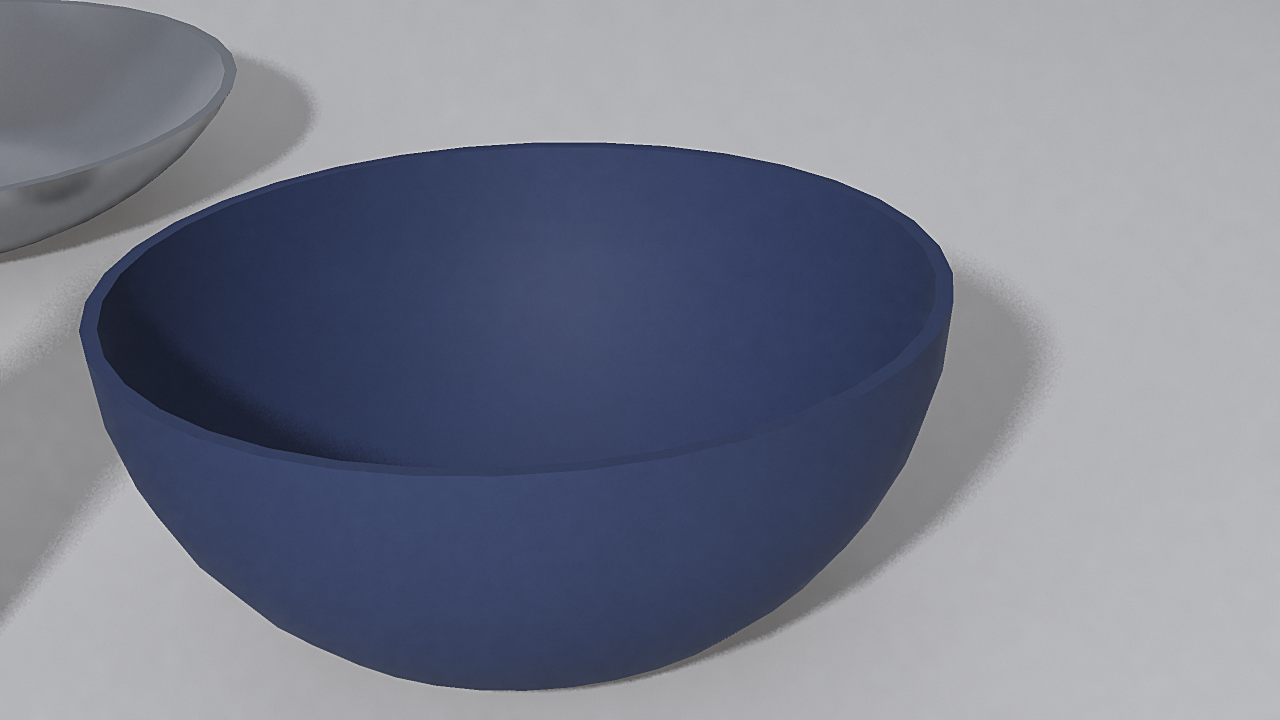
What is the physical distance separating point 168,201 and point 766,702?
29.0 cm

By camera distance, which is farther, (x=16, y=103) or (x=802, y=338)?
(x=16, y=103)

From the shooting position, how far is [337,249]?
58.6cm

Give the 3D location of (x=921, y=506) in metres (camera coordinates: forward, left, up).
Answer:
(0.579, -0.054, -0.028)

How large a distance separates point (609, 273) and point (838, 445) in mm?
125

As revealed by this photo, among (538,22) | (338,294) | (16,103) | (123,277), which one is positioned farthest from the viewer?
(538,22)

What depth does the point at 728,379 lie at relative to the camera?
22.89 inches

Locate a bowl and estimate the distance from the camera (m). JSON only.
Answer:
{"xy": [515, 369], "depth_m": 0.593}

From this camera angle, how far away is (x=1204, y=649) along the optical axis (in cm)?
52.4

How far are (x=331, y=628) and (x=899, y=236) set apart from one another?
13.1 centimetres

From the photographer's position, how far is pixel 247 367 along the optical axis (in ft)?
1.869

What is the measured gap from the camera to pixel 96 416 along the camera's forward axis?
0.632 metres

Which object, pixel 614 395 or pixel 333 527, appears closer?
pixel 333 527

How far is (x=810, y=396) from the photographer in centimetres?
56.7

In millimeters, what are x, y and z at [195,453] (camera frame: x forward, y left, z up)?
(475, 70, -15)

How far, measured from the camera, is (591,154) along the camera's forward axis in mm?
591

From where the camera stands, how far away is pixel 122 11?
79.3 cm

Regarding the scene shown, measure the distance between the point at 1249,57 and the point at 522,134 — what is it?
201mm
